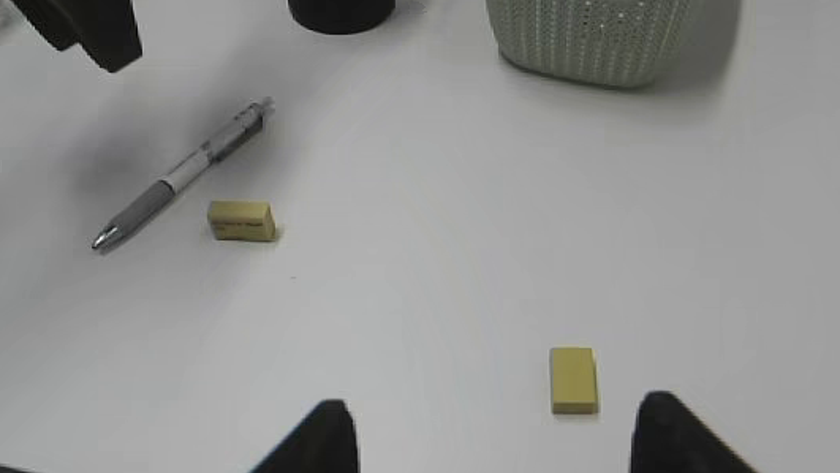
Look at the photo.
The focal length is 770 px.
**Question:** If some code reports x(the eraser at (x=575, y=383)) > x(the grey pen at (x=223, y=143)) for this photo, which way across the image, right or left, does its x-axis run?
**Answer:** right

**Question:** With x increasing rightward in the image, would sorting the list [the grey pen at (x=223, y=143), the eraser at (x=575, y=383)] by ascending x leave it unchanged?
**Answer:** yes

